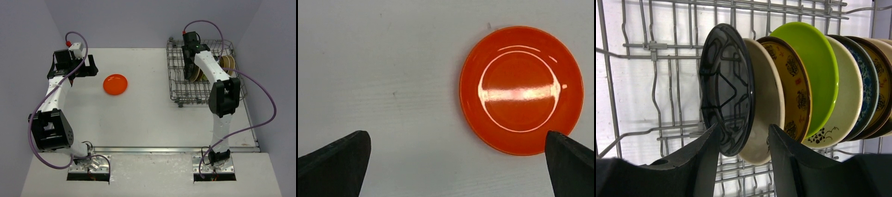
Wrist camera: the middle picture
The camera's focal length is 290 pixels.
Which way should the end effector shift to line up with the orange-red plate near [520, 89], left or right?
right
Approach-axis distance from fingertips to the orange-red plate near [520, 89], please. Roughly is fine.
around 6 inches
